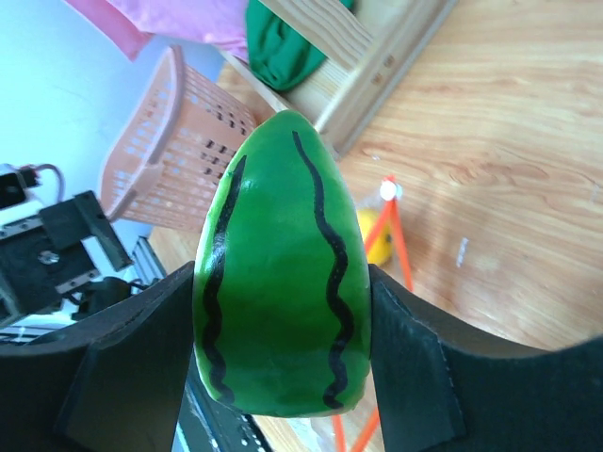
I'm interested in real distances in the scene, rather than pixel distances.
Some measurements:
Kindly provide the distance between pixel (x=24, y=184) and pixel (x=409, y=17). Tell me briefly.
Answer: Around 46.1 cm.
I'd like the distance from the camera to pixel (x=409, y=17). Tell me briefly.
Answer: It's about 39.4 cm away.
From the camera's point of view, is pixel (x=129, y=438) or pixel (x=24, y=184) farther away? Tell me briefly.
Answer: Farther: pixel (x=24, y=184)
